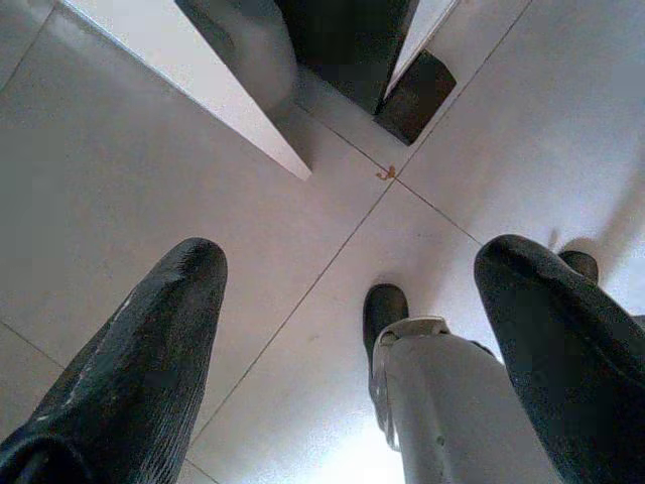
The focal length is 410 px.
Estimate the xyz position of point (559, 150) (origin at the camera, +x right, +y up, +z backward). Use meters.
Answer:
(0.348, 0.133, -0.608)

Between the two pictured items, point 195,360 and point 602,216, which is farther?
point 602,216

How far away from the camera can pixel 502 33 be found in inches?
23.94

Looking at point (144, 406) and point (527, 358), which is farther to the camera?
point (527, 358)

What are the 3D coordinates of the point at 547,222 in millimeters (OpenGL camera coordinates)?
(333, 27, -613)

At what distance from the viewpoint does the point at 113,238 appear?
2.148ft

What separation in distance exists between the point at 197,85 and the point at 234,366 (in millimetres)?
534

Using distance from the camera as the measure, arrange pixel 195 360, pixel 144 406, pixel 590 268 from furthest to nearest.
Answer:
pixel 590 268 > pixel 195 360 > pixel 144 406

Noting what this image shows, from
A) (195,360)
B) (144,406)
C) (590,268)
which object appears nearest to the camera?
(144,406)

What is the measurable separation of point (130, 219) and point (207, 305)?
633mm

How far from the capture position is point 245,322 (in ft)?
2.096

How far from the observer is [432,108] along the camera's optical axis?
599 mm

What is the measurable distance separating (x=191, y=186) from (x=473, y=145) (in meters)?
0.435

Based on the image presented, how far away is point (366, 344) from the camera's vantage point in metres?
0.603

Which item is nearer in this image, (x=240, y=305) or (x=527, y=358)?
(x=527, y=358)

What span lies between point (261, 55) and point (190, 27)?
31.1 centimetres

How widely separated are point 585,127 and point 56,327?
2.901ft

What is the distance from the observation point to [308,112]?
62.6cm

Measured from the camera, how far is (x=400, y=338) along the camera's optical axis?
0.340 meters

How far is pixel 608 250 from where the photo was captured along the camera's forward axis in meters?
0.610

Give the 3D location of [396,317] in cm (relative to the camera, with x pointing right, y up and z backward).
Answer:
(10.2, -11.1, -59.4)

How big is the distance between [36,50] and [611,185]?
92.6cm

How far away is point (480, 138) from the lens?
24.21 inches
